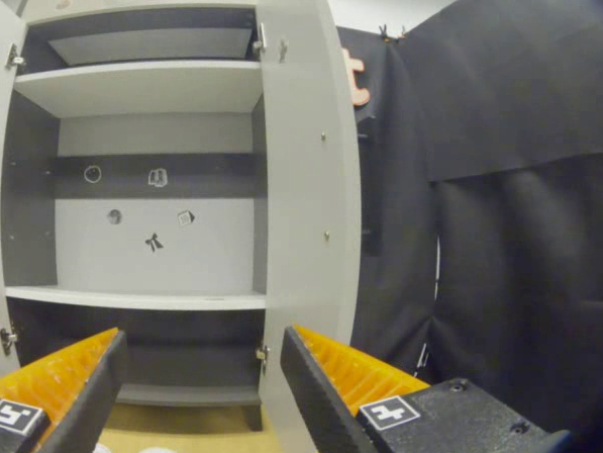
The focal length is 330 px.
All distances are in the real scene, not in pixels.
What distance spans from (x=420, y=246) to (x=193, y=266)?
86.5 centimetres

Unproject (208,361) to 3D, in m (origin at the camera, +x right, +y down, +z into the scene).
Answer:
(-0.178, 0.333, 0.623)

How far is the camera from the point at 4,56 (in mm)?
306

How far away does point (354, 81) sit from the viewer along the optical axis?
3.840 ft

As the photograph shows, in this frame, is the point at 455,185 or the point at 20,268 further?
the point at 455,185

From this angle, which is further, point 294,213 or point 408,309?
point 408,309

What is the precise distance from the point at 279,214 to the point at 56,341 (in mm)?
614

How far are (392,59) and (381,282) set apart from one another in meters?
1.059

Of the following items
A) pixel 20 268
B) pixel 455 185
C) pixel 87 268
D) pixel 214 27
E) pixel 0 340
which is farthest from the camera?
pixel 455 185

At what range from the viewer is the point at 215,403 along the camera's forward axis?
47.0cm

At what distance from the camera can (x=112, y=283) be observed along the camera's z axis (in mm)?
672

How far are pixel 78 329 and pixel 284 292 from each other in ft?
1.920

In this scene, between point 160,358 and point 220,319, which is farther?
point 220,319

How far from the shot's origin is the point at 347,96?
26.9 centimetres

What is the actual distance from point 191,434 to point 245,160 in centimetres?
70.6

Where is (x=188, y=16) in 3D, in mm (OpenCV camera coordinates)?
(-191, -488, 501)

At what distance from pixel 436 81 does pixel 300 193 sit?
3.652 feet

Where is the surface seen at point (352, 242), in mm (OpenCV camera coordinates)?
(43, 15, 271)

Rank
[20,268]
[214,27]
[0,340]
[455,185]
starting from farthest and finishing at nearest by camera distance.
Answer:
[455,185]
[214,27]
[20,268]
[0,340]

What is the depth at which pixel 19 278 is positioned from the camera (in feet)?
1.425

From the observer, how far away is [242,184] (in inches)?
29.89

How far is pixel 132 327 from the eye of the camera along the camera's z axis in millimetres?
670

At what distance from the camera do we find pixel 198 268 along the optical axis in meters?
0.734
